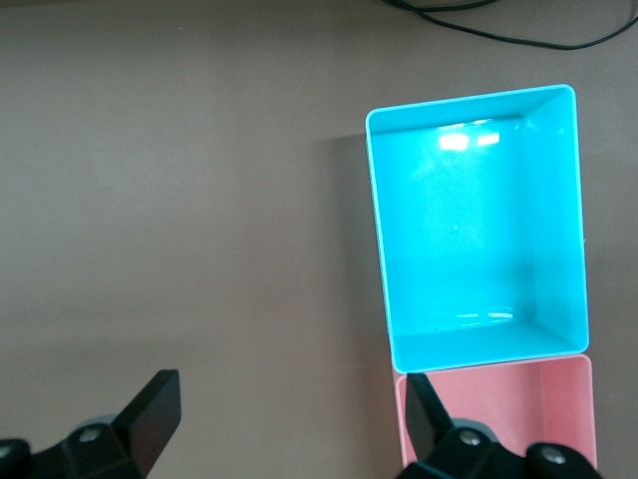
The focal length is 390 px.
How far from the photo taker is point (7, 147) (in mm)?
551

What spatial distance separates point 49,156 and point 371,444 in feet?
2.09

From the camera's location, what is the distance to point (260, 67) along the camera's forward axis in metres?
0.53

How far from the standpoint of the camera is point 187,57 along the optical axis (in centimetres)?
53.4

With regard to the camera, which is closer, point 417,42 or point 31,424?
point 417,42

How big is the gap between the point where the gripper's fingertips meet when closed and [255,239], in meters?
0.41

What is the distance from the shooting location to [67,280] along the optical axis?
1.864ft

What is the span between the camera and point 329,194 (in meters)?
0.55

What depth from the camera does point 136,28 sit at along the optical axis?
0.53m

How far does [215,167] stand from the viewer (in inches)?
21.59

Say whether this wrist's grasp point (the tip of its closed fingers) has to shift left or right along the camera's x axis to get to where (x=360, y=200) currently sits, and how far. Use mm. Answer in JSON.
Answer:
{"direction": "right", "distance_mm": 66}

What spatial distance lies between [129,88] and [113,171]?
4.68 inches

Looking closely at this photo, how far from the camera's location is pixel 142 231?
1.835 ft

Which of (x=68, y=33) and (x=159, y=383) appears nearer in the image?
(x=159, y=383)

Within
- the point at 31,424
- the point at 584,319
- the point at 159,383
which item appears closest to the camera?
the point at 159,383

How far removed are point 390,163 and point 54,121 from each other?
0.48 metres

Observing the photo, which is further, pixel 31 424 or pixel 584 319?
pixel 31 424

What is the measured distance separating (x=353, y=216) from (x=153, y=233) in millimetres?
291

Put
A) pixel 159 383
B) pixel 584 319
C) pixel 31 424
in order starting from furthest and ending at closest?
pixel 31 424, pixel 584 319, pixel 159 383

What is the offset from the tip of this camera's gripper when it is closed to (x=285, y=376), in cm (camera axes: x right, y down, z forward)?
(-4.3, 14.3, 41.3)

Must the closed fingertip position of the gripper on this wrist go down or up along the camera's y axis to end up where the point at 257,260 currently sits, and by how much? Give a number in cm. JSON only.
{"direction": "up", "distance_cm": 3.1}

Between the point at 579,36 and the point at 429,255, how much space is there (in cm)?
36.1

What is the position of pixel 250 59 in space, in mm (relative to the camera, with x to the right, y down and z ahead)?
(-98, -252, 533)

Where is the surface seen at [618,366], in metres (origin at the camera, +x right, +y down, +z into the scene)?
(0.438, 0.185, 0.564)

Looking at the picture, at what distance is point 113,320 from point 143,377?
9.7 cm

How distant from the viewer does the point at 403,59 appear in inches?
20.81

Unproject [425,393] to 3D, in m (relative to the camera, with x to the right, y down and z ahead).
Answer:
(0.035, 0.051, 0.129)
